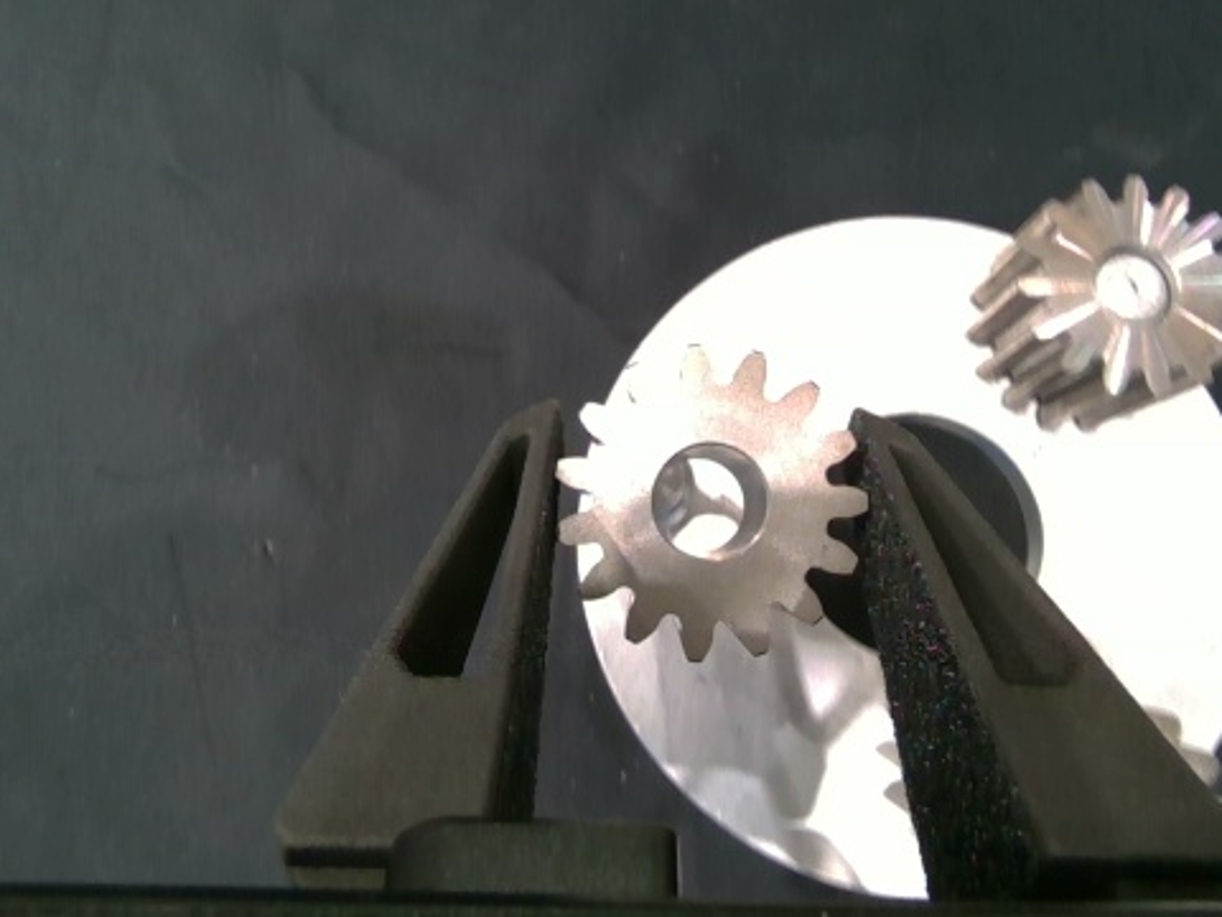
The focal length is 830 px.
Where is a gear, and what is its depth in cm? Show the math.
Location: (698, 421)
Opposite edges: (581, 581), (849, 434)
Apparent span = √((849 - 581)² + (581 - 434)²) = 306 px
True span ≈ 3.9 cm
Distance from the camera = focal length · true span / apparent span = 830 · 3.9 / 306 = 10.6 cm
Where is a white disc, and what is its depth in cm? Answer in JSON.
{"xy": [767, 734], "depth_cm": 16.4}
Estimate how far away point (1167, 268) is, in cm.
14.8
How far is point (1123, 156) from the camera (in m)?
0.19
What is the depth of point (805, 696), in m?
0.17
